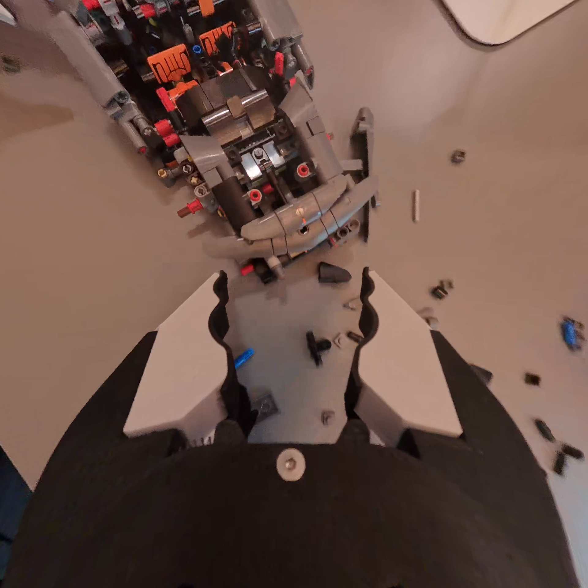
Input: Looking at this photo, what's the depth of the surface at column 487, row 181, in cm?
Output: 19.4 centimetres
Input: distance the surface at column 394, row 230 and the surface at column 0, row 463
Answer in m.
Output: 0.370 metres
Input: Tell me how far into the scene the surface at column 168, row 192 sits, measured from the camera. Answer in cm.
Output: 17.3 centimetres
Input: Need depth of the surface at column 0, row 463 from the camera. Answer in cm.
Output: 20.4 centimetres
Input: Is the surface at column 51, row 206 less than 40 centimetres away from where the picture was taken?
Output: Yes
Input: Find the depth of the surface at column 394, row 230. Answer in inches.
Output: 7.3 inches
